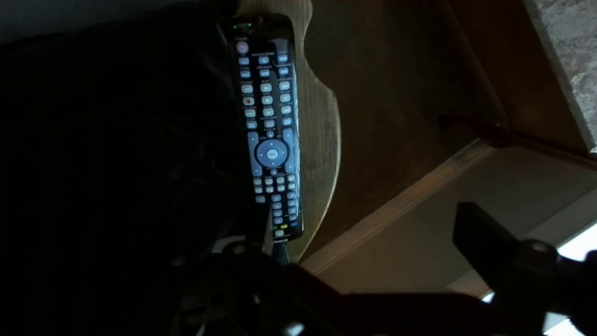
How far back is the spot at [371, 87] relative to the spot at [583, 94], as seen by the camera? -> by 53.5 centimetres
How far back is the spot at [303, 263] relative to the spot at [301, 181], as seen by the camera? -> by 78.2 centimetres
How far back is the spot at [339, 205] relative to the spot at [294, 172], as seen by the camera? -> by 78.2 centimetres
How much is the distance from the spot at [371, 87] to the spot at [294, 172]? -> 74.9 centimetres or so.
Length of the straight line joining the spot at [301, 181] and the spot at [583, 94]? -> Just about 39.9 centimetres.
